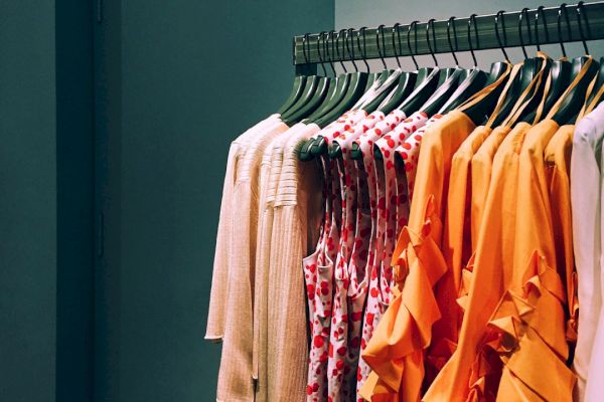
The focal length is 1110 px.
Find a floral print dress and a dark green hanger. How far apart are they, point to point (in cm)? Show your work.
Floral print dress: at (375, 235), depth ≈ 225.3 cm
Dark green hanger: at (399, 88), depth ≈ 235.6 cm
Gap across the image ≈ 31.4 cm
Depth gap = 235.6 - 225.3 = 10.3 cm
Straight-line distance = sqrt(gap across the image^2 + depth gap^2) = sqrt(31.4^2 + 10.3^2) = 33.0 cm
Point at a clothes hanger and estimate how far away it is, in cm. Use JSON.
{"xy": [440, 88], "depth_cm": 229.0}
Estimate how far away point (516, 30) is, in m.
2.229
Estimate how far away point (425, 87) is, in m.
2.324
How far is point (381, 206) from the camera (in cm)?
222.7
